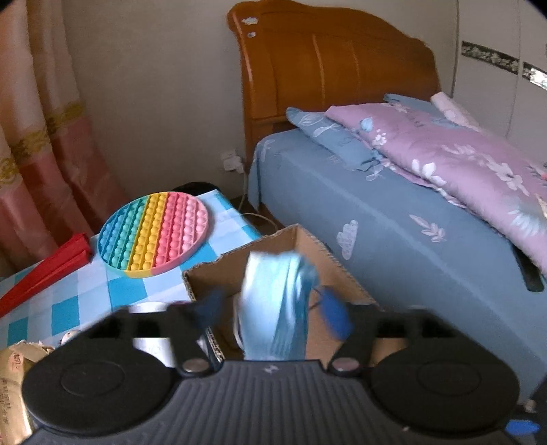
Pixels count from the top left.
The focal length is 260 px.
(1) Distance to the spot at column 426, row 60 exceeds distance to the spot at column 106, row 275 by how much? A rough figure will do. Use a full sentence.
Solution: The depth of the spot at column 426, row 60 exceeds that of the spot at column 106, row 275 by 1034 mm.
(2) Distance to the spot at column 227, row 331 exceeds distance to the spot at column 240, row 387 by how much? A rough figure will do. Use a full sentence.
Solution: The depth of the spot at column 227, row 331 exceeds that of the spot at column 240, row 387 by 201 mm.
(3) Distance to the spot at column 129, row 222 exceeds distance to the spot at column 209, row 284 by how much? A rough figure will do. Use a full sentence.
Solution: The depth of the spot at column 129, row 222 exceeds that of the spot at column 209, row 284 by 141 mm.
